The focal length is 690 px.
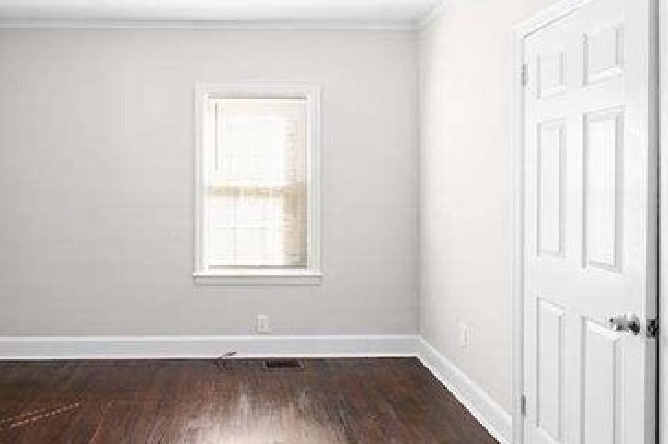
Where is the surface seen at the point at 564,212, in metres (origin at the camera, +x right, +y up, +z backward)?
(0.93, 0.04, -2.95)

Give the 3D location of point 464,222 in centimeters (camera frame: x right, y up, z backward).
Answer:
(77, 1, -424)

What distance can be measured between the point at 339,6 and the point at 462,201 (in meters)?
1.54

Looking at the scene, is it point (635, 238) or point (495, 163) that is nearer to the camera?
point (635, 238)

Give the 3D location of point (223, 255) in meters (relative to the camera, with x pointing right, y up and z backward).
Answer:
(-0.84, -0.25, -5.17)

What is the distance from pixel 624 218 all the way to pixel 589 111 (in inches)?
18.4

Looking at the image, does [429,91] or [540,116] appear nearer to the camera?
[540,116]

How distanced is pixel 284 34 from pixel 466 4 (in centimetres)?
146

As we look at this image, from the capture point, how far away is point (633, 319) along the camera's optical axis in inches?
95.6

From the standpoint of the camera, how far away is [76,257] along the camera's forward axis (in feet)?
16.1

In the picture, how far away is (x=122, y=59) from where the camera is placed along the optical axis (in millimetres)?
4881

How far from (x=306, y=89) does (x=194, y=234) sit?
1365 mm

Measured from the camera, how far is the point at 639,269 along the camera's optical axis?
7.88ft

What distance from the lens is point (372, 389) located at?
14.6 ft

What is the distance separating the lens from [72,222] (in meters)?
4.88

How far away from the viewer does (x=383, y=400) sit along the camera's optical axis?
13.9 ft

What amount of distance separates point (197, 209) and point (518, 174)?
2474 mm

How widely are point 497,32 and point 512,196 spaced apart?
894 mm

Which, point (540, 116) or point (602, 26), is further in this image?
point (540, 116)

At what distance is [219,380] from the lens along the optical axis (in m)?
4.53

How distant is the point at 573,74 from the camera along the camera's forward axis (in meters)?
2.85

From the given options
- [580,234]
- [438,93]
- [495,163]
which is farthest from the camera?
[438,93]

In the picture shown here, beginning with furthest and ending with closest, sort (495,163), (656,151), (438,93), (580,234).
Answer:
1. (438,93)
2. (495,163)
3. (580,234)
4. (656,151)
